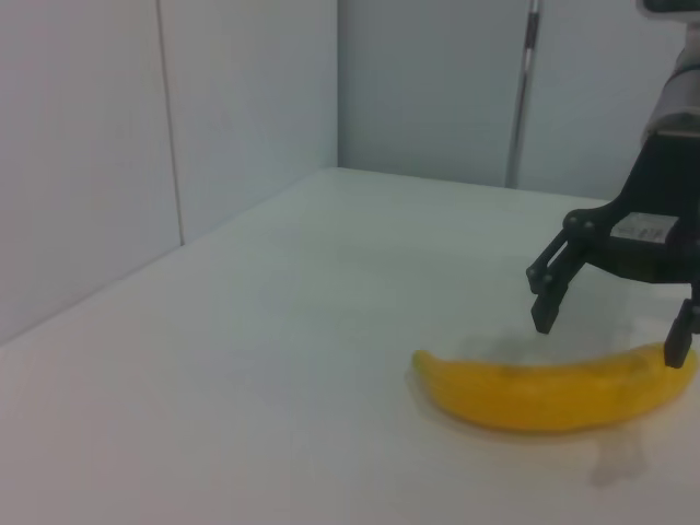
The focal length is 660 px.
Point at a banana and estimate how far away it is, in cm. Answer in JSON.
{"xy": [526, 396], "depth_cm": 38.5}
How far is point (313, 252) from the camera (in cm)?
64.4
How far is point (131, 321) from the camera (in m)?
0.51
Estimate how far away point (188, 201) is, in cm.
65.4
